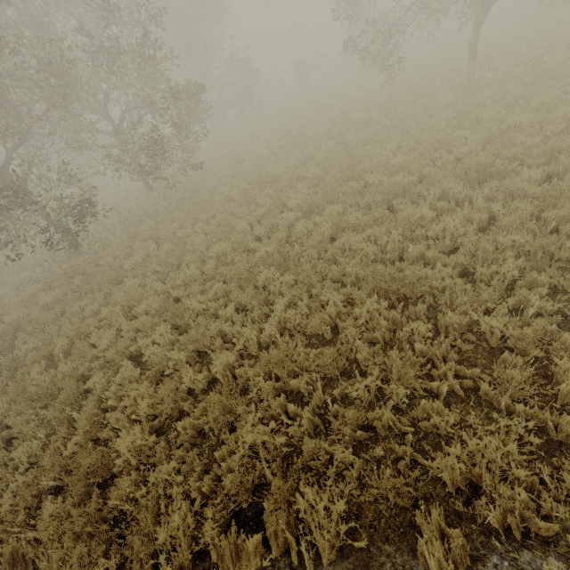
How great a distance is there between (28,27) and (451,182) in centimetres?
1678

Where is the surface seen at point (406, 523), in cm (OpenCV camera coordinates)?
(132, 259, 310)

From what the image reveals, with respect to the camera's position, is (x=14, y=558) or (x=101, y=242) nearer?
(x=14, y=558)

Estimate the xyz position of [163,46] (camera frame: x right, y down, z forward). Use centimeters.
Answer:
(-942, -1847, 2209)

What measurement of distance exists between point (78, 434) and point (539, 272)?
8597 millimetres

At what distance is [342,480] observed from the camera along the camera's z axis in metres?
3.61

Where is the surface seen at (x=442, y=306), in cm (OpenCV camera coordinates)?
(260, 36, 471)

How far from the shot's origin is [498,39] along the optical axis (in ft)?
51.9

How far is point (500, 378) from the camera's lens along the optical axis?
142 inches

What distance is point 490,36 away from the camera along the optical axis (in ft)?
58.7

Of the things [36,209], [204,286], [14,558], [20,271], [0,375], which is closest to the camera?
[14,558]

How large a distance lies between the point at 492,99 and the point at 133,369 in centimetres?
1401

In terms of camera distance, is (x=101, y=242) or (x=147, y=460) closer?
(x=147, y=460)

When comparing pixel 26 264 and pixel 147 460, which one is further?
pixel 26 264

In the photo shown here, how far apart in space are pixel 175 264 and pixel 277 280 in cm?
448

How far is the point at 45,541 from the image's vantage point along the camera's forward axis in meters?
4.05

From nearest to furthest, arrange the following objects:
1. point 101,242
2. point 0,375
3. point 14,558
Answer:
point 14,558 → point 0,375 → point 101,242

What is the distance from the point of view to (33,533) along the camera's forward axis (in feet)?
14.2

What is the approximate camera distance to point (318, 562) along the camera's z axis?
3.01 meters

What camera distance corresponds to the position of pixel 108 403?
18.7ft

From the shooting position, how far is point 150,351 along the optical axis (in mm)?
6258

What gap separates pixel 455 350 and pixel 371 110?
48.5 feet

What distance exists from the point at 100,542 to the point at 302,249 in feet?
20.8
